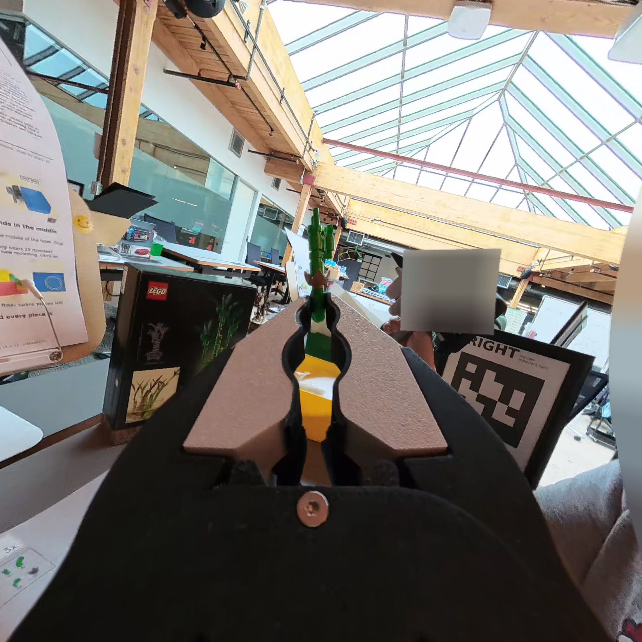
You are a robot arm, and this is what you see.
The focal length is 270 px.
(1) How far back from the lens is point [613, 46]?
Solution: around 147 cm
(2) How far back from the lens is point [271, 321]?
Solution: around 11 cm
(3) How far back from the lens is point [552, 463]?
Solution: around 238 cm
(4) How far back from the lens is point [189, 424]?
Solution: around 7 cm
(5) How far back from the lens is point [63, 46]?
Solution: around 286 cm
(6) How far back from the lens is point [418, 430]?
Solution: around 7 cm
